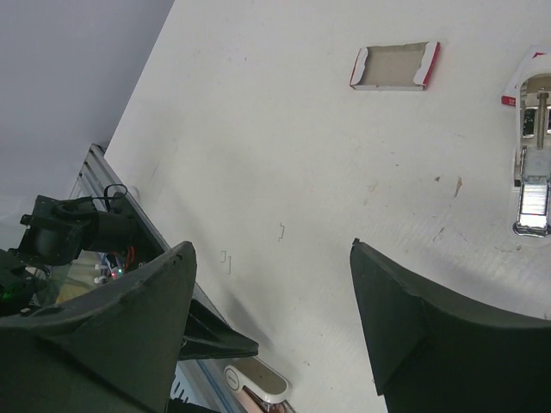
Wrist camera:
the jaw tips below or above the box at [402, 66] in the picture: below
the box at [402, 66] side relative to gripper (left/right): right
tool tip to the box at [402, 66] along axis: 20.4 cm
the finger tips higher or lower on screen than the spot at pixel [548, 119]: lower
